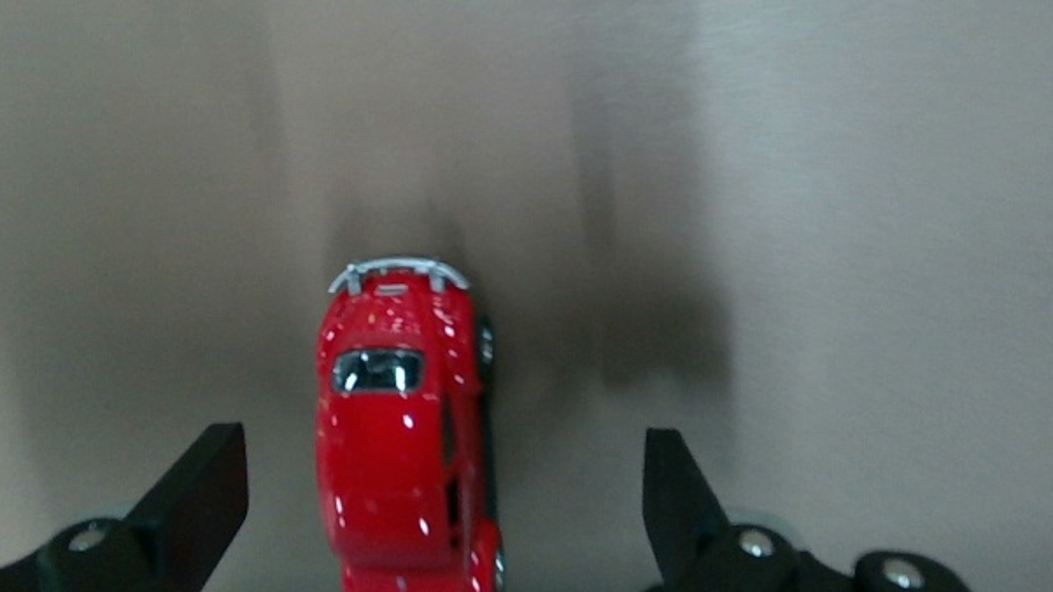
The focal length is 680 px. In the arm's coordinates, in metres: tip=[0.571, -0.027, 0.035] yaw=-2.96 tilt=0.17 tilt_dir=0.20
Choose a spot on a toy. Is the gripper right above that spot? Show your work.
Toy: at (396, 449)
Spot straight below the gripper: (452, 445)
Error right in the picture ≈ -0.010 m
Error up in the picture ≈ 0.004 m
Picture right, in the arm's axes = (cos(yaw), sin(yaw)) = (cos(-2.96), sin(-2.96)) = (-0.984, -0.181)
Picture up, in the arm's axes = (-sin(yaw), cos(yaw)) = (0.181, -0.984)
Move = error right × picture right + error up × picture up = -0.010 × (-0.984, -0.181) + 0.004 × (0.181, -0.984) = (0.011, -0.002) m
Goal = tip + move = (0.571, -0.027) + (0.011, -0.002) = (0.582, -0.029) m
Distance to move = √(0.011² + (-0.002)²) = 0.011 m
Lined up (within 0.02 m)? 0.011 < 0.02, so yes
